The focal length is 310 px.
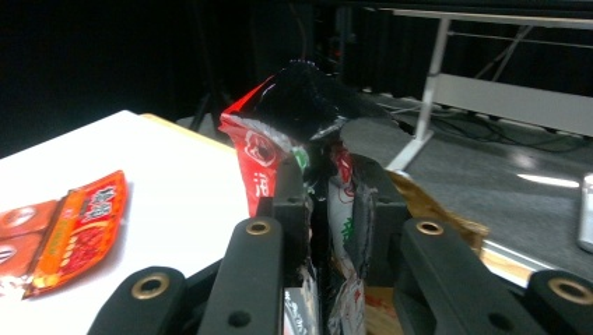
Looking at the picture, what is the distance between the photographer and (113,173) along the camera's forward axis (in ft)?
1.49

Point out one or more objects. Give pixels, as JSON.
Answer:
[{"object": "packet", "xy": [308, 140]}]

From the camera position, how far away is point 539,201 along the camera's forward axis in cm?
128.6

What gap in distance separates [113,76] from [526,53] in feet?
6.13

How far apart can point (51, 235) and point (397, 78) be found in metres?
2.05

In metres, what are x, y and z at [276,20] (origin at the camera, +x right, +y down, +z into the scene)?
(-0.088, -0.654, 1.348)

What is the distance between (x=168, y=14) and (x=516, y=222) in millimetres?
1739

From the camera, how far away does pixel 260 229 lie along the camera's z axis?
73 mm

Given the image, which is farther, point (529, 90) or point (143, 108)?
point (143, 108)

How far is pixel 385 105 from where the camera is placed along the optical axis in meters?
2.05

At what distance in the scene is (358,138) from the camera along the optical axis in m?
1.76

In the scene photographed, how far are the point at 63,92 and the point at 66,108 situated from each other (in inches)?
2.31

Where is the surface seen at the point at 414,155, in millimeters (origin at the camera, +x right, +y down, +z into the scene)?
(610, -58, 1560)

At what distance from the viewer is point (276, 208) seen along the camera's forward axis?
77mm

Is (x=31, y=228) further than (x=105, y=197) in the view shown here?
No

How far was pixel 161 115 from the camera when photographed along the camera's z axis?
153.4 cm

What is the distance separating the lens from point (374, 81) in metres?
2.15

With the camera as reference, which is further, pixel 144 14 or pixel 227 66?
pixel 227 66
